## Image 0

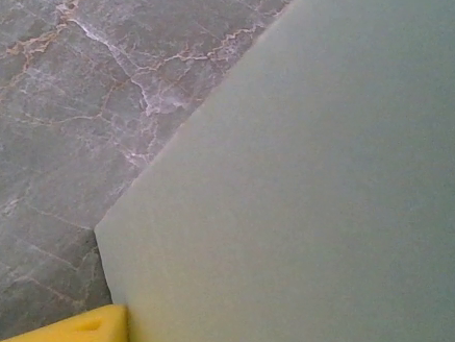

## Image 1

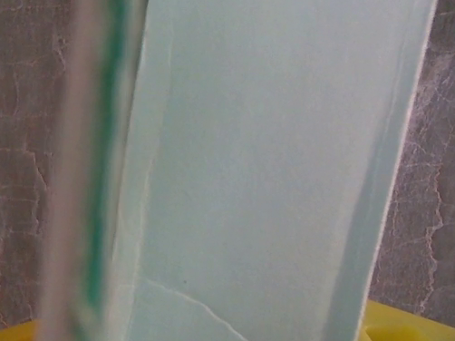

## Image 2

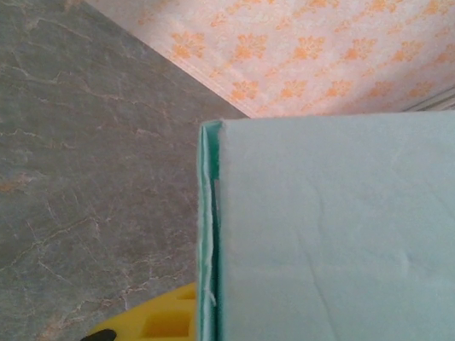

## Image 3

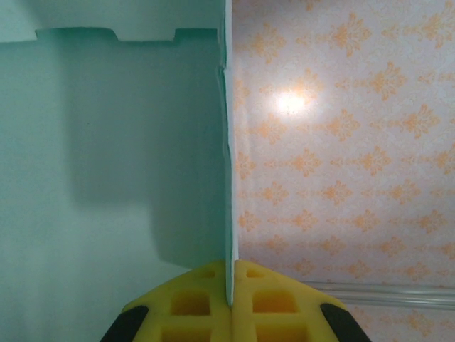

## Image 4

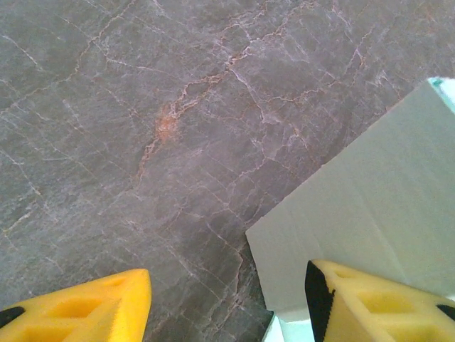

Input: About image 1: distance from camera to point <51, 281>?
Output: 15.7 centimeters
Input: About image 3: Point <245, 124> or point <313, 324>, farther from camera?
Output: point <245, 124>
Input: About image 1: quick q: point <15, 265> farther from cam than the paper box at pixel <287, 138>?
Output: yes
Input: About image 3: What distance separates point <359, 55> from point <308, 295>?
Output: 44.7 centimeters
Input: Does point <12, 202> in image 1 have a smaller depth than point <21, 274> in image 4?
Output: no
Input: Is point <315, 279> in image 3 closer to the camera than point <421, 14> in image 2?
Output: no
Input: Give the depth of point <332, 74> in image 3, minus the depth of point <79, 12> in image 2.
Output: 8.6 centimeters
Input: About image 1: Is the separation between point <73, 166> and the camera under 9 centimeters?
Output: no
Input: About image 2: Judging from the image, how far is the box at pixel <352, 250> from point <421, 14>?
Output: 58.5 centimeters
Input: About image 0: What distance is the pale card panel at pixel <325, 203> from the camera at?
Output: 5.0 centimeters
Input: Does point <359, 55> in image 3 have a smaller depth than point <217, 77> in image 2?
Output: yes
